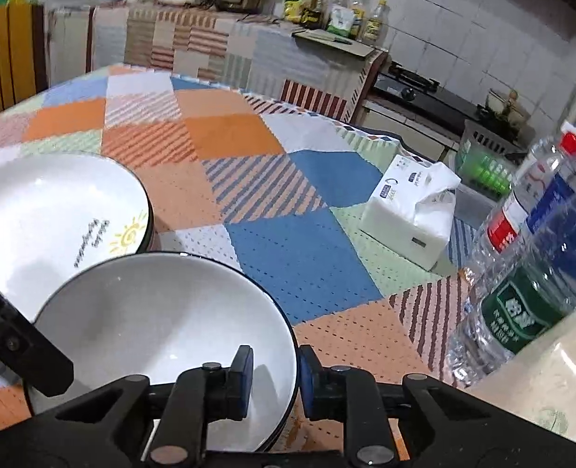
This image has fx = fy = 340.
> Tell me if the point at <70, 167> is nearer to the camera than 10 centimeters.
No.
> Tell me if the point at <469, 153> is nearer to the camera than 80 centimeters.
Yes.
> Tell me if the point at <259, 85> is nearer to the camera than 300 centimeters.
Yes.
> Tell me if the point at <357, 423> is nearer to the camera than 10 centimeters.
Yes.
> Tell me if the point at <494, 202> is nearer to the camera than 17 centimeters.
No.
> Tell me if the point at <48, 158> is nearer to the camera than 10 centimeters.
No.
